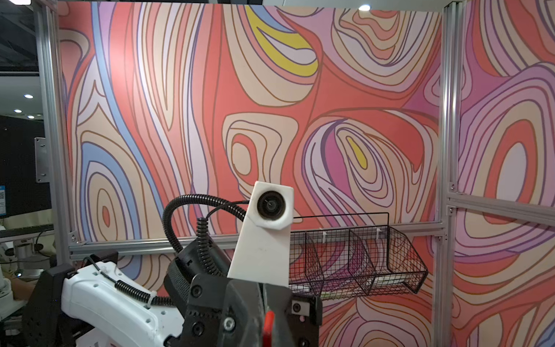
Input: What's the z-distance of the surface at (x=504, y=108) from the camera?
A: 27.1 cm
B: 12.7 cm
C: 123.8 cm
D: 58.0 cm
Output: D
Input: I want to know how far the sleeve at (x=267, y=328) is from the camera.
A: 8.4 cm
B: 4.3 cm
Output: A
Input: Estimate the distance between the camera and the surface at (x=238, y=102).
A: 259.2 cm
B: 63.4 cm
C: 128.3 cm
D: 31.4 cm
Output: B
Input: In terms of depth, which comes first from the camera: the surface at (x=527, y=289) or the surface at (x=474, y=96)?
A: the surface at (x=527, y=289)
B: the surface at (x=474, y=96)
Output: A
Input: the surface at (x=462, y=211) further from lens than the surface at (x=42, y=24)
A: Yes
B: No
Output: A
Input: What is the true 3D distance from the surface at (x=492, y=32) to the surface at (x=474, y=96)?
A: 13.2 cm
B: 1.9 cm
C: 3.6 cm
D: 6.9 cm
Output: A
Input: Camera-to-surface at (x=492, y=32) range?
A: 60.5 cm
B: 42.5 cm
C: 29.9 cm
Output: A
